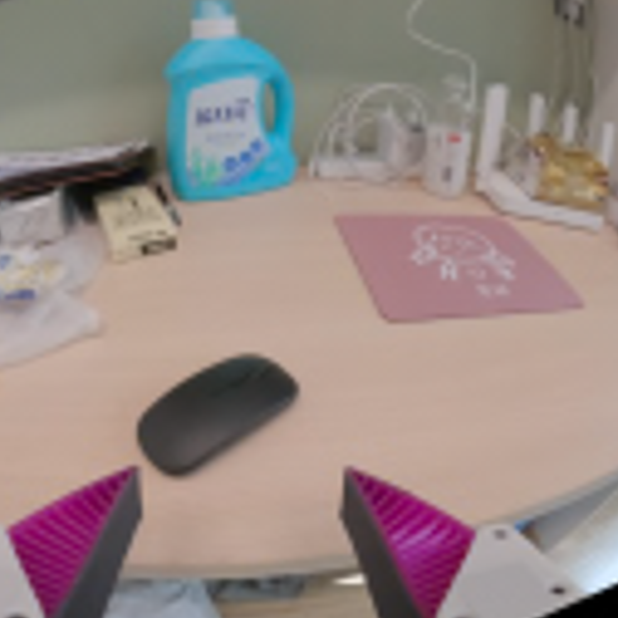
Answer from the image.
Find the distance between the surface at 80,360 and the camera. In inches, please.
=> The depth is 12.1 in.
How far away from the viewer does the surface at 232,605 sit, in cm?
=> About 79.3 cm.
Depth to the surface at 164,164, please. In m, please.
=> Somewhere near 0.639 m.
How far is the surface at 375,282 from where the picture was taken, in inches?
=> It's about 16.5 in away.
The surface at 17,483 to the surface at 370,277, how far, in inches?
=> 13.9 in or so.
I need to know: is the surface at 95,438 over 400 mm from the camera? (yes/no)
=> No
